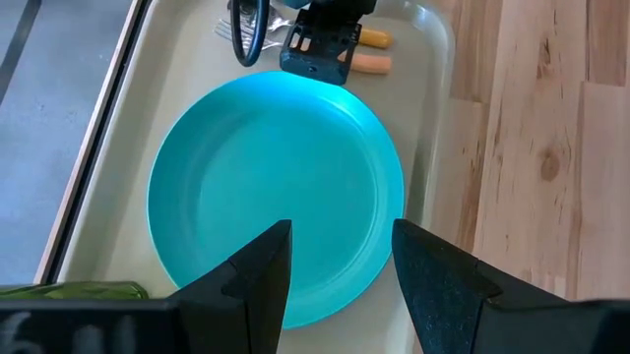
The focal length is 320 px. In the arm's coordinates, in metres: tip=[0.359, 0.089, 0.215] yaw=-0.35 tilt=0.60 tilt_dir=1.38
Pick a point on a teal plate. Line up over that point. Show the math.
Teal plate: at (279, 148)
Where the gripper would land: (352, 250)
Error right in the image ≈ -0.075 m
Error up in the image ≈ 0.107 m
Image right, in the arm's axes = (cos(yaw), sin(yaw)) = (cos(-0.35), sin(-0.35)) = (0.939, -0.343)
Image up, in the arm's axes = (-sin(yaw), cos(yaw)) = (0.343, 0.939)
Move = error right × image right + error up × image up = -0.075 × (0.939, -0.343) + 0.107 × (0.343, 0.939) = (-0.034, 0.126) m
New position = tip + move = (0.359, 0.089) + (-0.034, 0.126) = (0.325, 0.215) m
Length of the move = √((-0.034)² + 0.126²) = 0.131 m
Lined up already (within 0.02 m)? 0.131 ≥ 0.02, so no
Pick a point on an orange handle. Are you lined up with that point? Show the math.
Orange handle: at (375, 38)
Where the gripper would land: (352, 250)
Error right in the image ≈ 0.032 m
Error up in the image ≈ 0.233 m
Image right, in the arm's axes = (cos(yaw), sin(yaw)) = (cos(-0.35), sin(-0.35)) = (0.939, -0.343)
Image up, in the arm's axes = (-sin(yaw), cos(yaw)) = (0.343, 0.939)
Move = error right × image right + error up × image up = 0.032 × (0.939, -0.343) + 0.233 × (0.343, 0.939) = (0.110, 0.208) m
New position = tip + move = (0.359, 0.089) + (0.110, 0.208) = (0.469, 0.297) m
Length of the move = √(0.110² + 0.208²) = 0.235 m
Lined up (within 0.02 m)? 0.235 ≥ 0.02, so no
